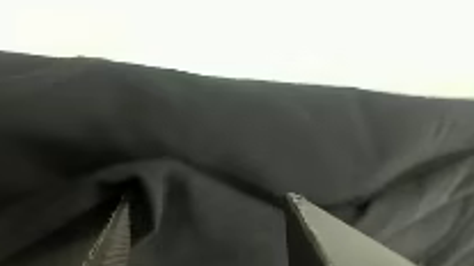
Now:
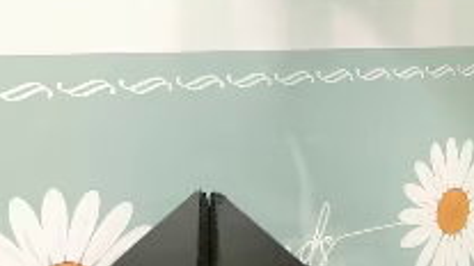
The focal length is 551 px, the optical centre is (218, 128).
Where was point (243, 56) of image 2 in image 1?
out of view
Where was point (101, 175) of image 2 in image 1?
out of view
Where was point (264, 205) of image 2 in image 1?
out of view
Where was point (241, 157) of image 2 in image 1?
out of view
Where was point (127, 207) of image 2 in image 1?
out of view
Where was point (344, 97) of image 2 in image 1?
out of view
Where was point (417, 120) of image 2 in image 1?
out of view
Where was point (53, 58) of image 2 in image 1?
out of view
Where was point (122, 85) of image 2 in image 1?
out of view
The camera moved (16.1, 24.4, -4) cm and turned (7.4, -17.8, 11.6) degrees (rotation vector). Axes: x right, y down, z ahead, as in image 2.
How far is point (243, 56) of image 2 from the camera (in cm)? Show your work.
In image 1: out of view, so can't triangulate
Depth by eye ~ 34.7 cm
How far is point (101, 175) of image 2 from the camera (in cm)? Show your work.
In image 1: out of view, so can't triangulate
Depth by eye ~ 31.0 cm
